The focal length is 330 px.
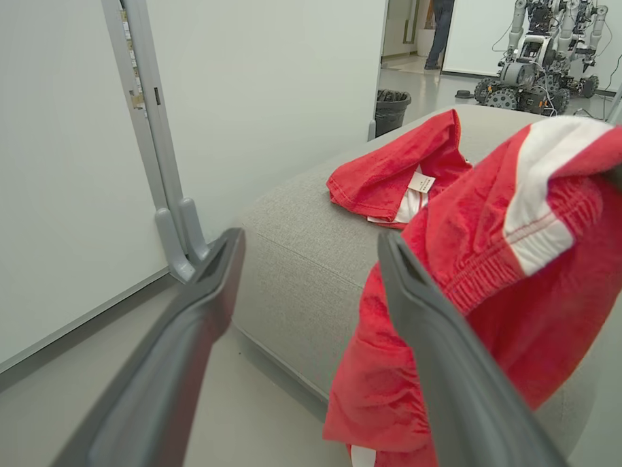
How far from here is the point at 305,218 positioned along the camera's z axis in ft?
1.731

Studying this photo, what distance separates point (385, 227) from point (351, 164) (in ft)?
0.388

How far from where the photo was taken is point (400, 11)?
408.0 centimetres

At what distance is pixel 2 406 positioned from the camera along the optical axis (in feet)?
1.988

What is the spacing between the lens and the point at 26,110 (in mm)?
505

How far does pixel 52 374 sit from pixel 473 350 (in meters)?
0.870

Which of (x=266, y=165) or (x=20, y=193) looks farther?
(x=266, y=165)

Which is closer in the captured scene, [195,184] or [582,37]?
[195,184]

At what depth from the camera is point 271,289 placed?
1.668 ft

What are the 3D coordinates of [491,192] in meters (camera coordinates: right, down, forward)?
(0.082, -0.019, 0.153)

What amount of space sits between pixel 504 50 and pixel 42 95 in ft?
13.061

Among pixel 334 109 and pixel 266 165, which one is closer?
pixel 266 165

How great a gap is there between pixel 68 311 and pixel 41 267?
0.119 m

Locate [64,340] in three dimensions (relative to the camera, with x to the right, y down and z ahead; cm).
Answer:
(-55.9, 24.5, 73.5)

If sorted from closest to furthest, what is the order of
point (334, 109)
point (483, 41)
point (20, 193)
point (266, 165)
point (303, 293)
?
point (303, 293)
point (20, 193)
point (266, 165)
point (334, 109)
point (483, 41)

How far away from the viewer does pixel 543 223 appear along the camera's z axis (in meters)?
0.134

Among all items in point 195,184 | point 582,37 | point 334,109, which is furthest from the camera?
point 582,37

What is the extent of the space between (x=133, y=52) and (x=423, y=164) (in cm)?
57.7

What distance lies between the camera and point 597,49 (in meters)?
2.920

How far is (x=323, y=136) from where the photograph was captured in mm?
1192

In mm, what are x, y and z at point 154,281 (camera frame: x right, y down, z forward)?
(-426, 131, 901)

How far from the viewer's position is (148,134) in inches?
27.12

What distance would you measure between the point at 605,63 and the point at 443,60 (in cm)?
146.8
